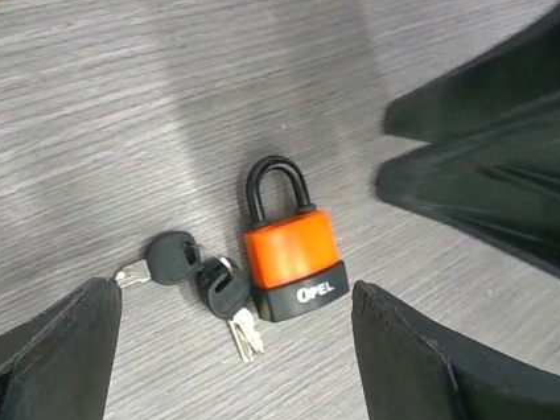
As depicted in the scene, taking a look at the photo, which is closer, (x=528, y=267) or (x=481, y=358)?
(x=481, y=358)

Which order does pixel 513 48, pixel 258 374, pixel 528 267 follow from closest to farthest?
pixel 513 48
pixel 258 374
pixel 528 267

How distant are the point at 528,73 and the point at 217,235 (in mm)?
143

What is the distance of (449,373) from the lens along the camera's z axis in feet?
0.276

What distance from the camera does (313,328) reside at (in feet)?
0.878

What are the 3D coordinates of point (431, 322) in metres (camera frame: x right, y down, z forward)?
(0.032, 0.024, 0.112)

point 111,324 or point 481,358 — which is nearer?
point 481,358

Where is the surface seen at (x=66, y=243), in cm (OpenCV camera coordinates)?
(-8.4, 1.3, 19.9)

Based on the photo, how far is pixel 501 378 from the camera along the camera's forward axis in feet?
0.262

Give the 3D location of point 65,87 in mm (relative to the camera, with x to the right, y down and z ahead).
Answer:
(-83, -47, 196)

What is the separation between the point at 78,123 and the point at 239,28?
8.6cm

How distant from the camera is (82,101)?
0.656 feet

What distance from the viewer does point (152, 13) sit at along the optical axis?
0.704ft

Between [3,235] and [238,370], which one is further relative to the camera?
[238,370]

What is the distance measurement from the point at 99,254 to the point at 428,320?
140mm

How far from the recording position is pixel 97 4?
20.2cm

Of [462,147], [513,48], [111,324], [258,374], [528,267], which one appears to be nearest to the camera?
[111,324]

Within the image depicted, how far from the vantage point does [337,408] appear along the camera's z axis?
0.915 ft

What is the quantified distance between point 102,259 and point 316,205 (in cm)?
11.0

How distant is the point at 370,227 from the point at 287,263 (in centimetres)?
7.3

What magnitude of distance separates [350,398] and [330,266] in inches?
3.50

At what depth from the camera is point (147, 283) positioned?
218mm

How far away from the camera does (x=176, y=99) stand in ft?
0.727
